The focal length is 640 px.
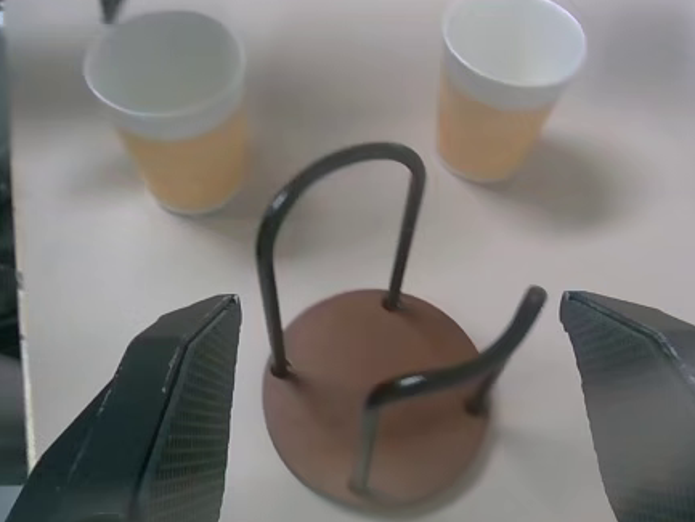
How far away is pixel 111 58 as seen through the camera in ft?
0.94

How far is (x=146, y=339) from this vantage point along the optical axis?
80 millimetres

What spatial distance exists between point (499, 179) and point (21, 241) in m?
0.27

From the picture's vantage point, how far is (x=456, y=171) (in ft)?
1.18

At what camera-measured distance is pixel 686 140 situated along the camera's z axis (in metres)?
0.39

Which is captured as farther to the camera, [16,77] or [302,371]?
[16,77]

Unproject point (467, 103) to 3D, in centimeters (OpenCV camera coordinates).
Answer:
(5.9, -7.8, 31.4)

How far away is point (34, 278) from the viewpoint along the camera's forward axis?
324mm

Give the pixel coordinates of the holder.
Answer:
(376, 384)

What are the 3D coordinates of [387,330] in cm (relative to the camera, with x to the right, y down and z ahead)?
(1.9, 3.3, 30.9)

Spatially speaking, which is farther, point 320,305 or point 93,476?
point 320,305

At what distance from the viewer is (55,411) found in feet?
0.94

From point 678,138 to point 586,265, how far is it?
117mm

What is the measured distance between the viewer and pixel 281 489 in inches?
10.65

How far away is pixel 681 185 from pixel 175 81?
287 millimetres

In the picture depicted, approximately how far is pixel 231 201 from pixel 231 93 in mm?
78

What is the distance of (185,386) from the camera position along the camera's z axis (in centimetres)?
7.3

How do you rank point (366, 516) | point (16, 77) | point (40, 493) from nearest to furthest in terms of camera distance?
point (40, 493) → point (366, 516) → point (16, 77)
